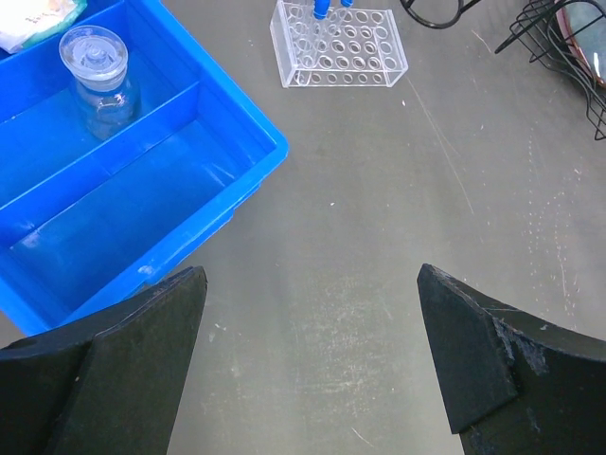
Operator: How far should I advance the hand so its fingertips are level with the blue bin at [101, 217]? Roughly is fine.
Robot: The blue bin is 112 mm ahead.
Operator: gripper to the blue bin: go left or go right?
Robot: I'm going with left.
